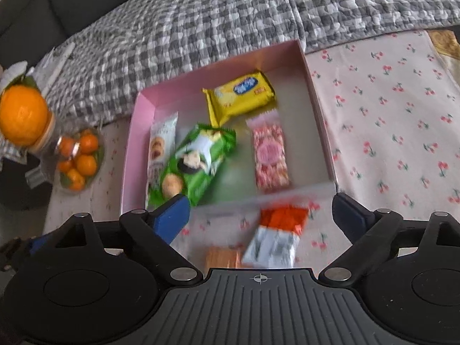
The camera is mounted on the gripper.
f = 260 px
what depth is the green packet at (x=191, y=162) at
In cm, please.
26.5 centimeters
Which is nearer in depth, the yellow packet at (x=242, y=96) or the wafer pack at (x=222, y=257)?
the wafer pack
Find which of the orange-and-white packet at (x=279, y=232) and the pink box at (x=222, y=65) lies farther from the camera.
the pink box
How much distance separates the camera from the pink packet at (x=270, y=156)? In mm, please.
270 millimeters
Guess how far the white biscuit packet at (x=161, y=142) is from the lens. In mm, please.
324 millimeters
